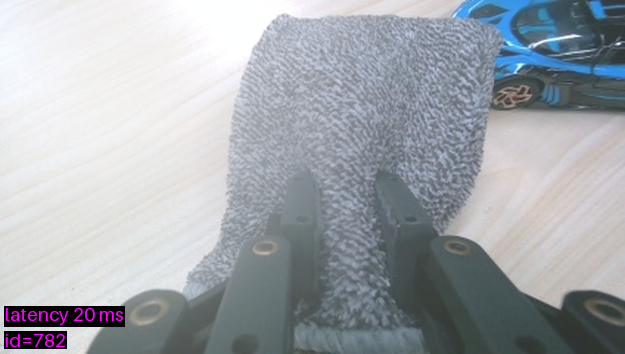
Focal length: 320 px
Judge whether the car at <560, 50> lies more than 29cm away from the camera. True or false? False
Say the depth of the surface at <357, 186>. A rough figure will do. 10cm
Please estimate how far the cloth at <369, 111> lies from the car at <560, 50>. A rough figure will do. 11cm
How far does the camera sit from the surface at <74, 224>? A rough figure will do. 14cm
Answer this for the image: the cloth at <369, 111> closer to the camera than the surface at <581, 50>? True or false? True
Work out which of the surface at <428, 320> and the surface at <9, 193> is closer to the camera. The surface at <428, 320>
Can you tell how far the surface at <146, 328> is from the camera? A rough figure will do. 5cm
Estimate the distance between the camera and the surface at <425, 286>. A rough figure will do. 7cm
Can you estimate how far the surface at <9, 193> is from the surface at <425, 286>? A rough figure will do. 19cm
